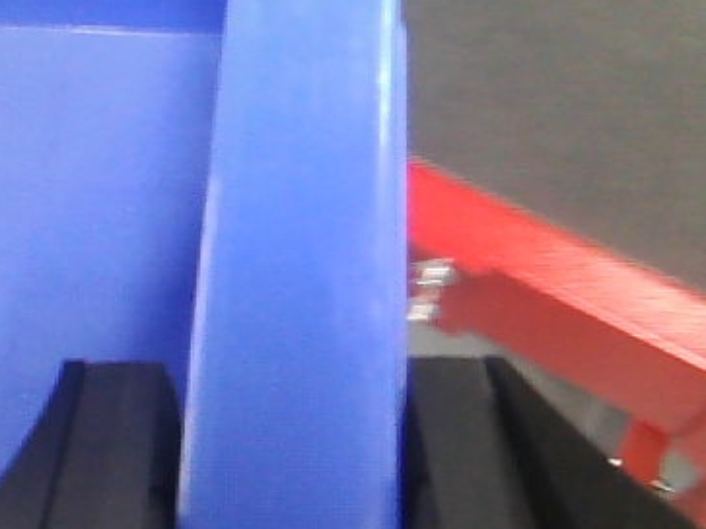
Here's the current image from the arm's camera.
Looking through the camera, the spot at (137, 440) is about 95 mm away.
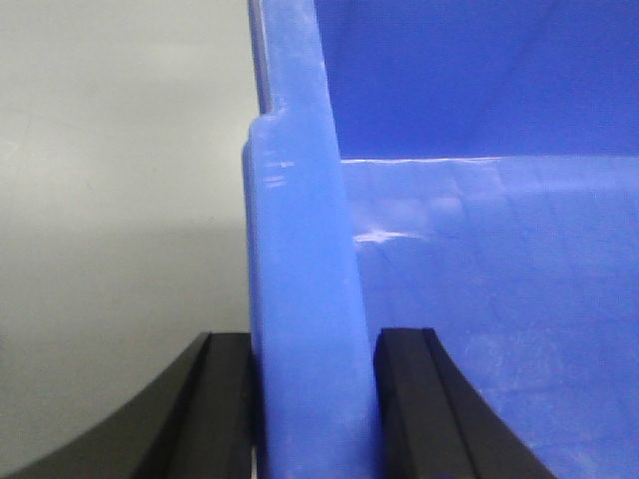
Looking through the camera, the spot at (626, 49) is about 264 mm away.
